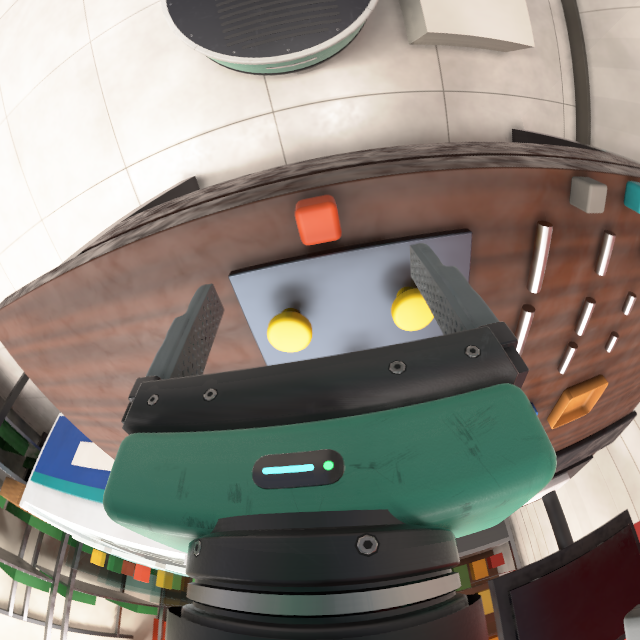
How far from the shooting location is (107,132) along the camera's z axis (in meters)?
0.770

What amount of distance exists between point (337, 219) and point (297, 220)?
0.026 meters

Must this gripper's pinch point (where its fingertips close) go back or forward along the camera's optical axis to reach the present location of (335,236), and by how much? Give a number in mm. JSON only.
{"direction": "forward", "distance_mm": 29}

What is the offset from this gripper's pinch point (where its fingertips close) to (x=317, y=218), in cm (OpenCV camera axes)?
(0.3, -4.2, 2.1)

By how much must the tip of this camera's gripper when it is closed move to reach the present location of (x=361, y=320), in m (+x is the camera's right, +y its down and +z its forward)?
(0.041, 0.024, 0.096)

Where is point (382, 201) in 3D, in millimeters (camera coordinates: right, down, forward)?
(46, -87, 205)

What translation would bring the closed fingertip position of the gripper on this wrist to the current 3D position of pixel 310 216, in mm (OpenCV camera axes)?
(-1, -43, 20)

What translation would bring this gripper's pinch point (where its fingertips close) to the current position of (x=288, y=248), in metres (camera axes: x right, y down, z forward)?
(-0.020, -0.032, 0.063)

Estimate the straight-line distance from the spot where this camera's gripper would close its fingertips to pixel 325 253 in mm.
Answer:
65

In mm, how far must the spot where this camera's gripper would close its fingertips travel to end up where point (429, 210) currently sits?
117

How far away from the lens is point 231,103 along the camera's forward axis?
0.784 metres

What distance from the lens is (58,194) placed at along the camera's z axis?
87.6 centimetres

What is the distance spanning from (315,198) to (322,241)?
0.031m

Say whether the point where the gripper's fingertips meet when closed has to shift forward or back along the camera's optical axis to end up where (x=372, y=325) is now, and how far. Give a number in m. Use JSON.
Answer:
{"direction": "forward", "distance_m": 0.100}

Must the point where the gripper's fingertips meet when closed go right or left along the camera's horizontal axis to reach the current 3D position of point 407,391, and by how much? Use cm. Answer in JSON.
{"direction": "right", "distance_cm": 2.5}

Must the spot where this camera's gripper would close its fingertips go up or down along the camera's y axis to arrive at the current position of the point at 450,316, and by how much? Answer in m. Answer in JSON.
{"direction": "down", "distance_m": 0.022}

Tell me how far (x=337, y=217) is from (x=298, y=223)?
26 mm

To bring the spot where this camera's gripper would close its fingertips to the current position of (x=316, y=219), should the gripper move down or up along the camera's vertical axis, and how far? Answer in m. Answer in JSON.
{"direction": "up", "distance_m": 0.041}

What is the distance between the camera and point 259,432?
64 mm

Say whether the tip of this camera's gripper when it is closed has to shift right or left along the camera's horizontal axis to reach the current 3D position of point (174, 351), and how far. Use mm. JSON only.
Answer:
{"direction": "left", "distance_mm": 58}
